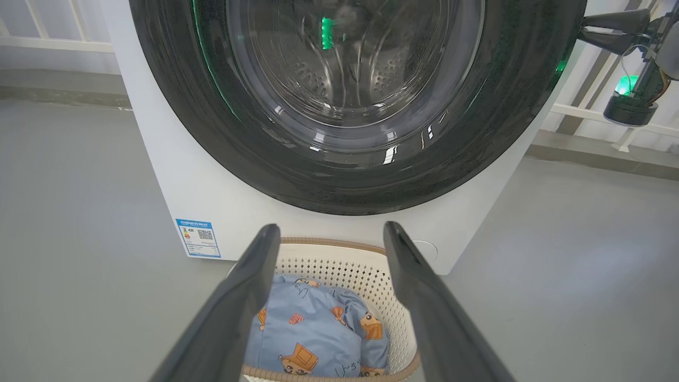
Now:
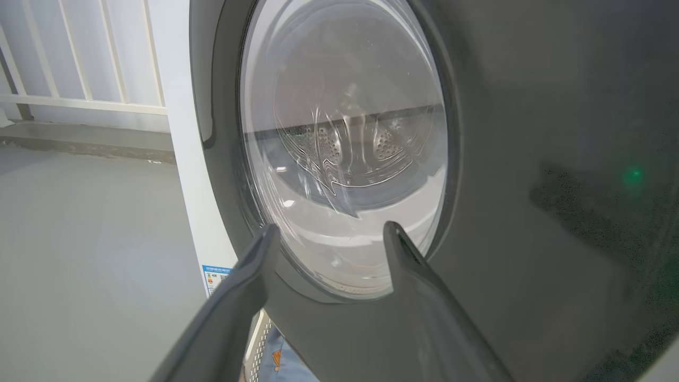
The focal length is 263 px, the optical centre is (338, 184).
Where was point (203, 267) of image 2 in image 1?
[178, 221]
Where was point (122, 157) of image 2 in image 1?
[89, 105]
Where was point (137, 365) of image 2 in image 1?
[111, 325]
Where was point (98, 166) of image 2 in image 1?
[63, 115]
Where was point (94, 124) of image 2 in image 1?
[55, 68]
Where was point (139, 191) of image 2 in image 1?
[109, 141]
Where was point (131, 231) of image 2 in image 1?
[101, 183]
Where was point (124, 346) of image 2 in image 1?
[97, 305]
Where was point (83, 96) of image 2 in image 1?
[37, 34]
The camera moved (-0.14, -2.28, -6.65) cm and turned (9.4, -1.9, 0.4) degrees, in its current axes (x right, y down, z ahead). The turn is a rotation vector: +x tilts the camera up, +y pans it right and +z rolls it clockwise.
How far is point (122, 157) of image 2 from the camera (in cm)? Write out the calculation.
Same point in image 1: (89, 105)
Lens distortion: too large to triangulate
Estimated depth ≈ 119.5 cm
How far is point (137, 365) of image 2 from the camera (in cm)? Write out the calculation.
Same point in image 1: (111, 325)
Lens distortion: too large to triangulate
Estimated depth ≈ 47.3 cm
